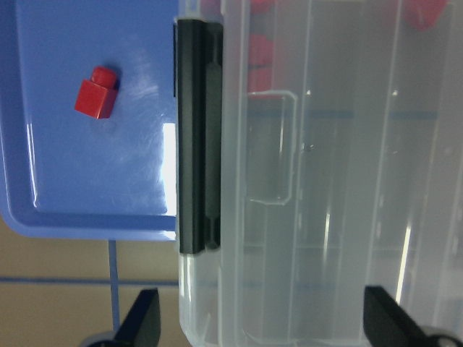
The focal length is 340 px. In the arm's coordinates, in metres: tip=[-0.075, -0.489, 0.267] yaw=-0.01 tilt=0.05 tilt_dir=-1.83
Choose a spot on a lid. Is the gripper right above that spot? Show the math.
Lid: pixel (82, 176)
Where the gripper would land: (247, 185)
Gap right in the picture: about -0.212 m
Gap up in the picture: about 0.015 m
Picture right, in the arm's axes = (cos(yaw), sin(yaw)) = (cos(-0.01), sin(-0.01)) = (1.000, -0.010)
Picture up, in the arm's axes = (-sin(yaw), cos(yaw)) = (0.010, 1.000)
Move = gap right * picture right + gap up * picture up = -0.212 * (1.000, -0.010) + 0.015 * (0.010, 1.000) = (-0.212, 0.017) m
Goal = tip + move = (-0.075, -0.489) + (-0.212, 0.017) = (-0.287, -0.472) m
Length of the move = sqrt((-0.212)^2 + 0.017^2) = 0.213 m
Lined up (within 0.02 m)? 0.213 >= 0.02, so no
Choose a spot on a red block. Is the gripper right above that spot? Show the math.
Red block: pixel (97, 95)
Where the gripper would land: (247, 185)
Gap right in the picture: about -0.171 m
Gap up in the picture: about 0.114 m
Picture right, in the arm's axes = (cos(yaw), sin(yaw)) = (cos(-0.01), sin(-0.01)) = (1.000, -0.010)
Picture up, in the arm's axes = (-sin(yaw), cos(yaw)) = (0.010, 1.000)
Move = gap right * picture right + gap up * picture up = -0.171 * (1.000, -0.010) + 0.114 * (0.010, 1.000) = (-0.170, 0.116) m
Goal = tip + move = (-0.075, -0.489) + (-0.170, 0.116) = (-0.245, -0.373) m
Length of the move = sqrt((-0.170)^2 + 0.116^2) = 0.206 m
Lined up (within 0.02 m)? 0.206 >= 0.02, so no
